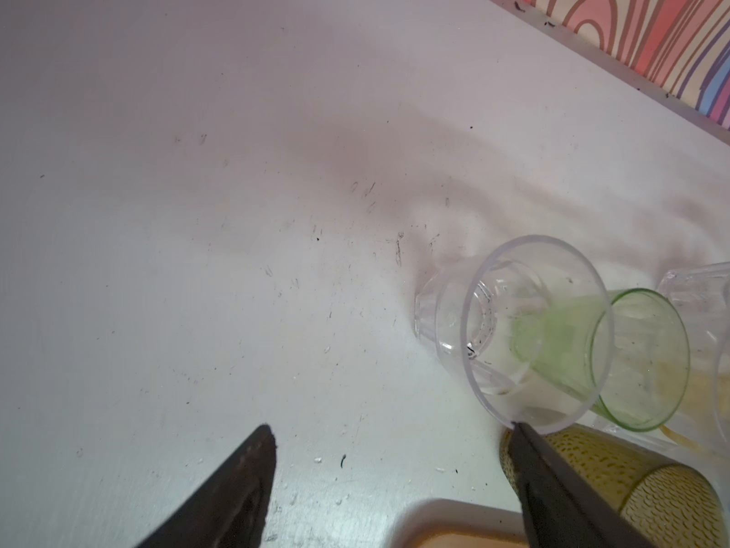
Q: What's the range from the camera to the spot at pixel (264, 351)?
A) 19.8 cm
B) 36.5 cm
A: A) 19.8 cm
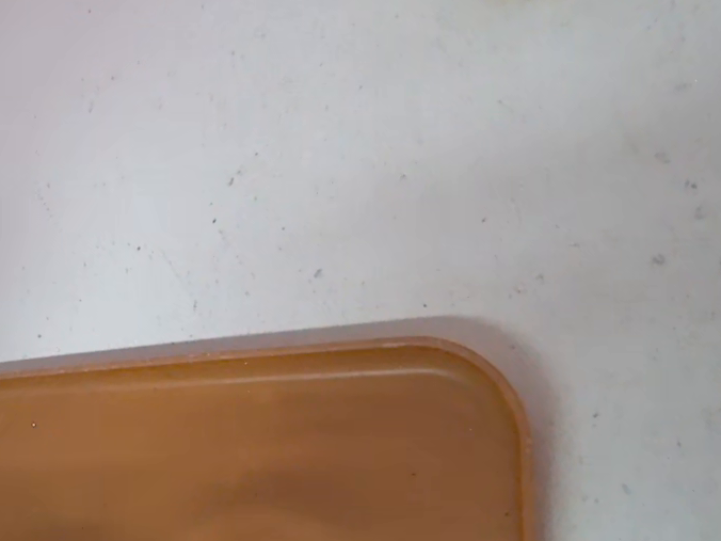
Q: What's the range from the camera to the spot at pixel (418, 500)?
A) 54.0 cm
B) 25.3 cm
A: B) 25.3 cm
